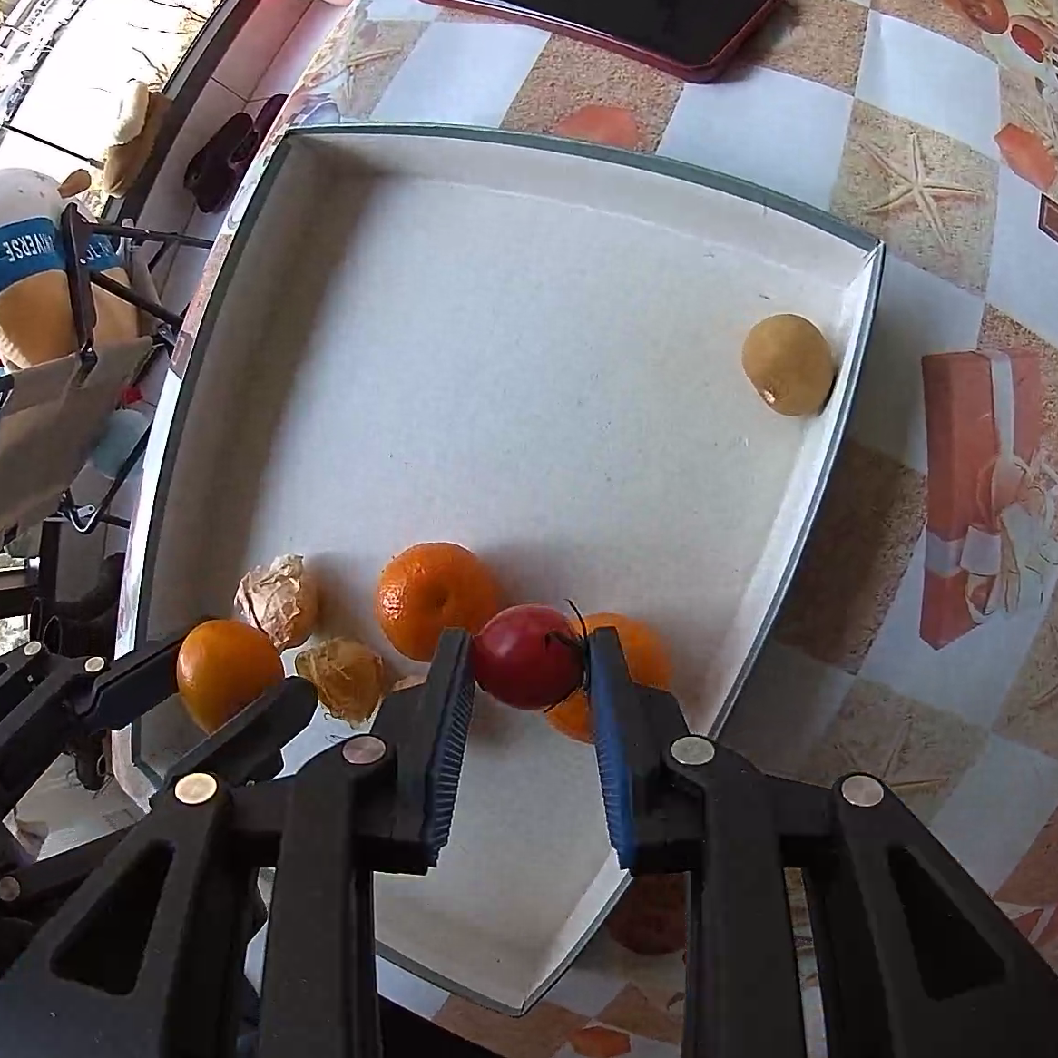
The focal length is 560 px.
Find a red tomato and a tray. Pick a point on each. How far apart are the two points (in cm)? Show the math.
Red tomato: at (527, 660), depth ~ 10.7 cm
Tray: at (482, 340), depth ~ 17.1 cm
Gap across the image ~ 8.3 cm
Depth gap = 17.1 - 10.7 = 6.4 cm
Distance = sqrt(gap across the image**2 + depth gap**2) = sqrt(8.3**2 + 6.4**2) = 10.5 cm
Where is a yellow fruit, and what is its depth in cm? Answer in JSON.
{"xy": [789, 365], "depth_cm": 12.9}
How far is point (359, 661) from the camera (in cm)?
16.6
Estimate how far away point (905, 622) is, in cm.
13.9
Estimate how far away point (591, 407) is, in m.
0.162
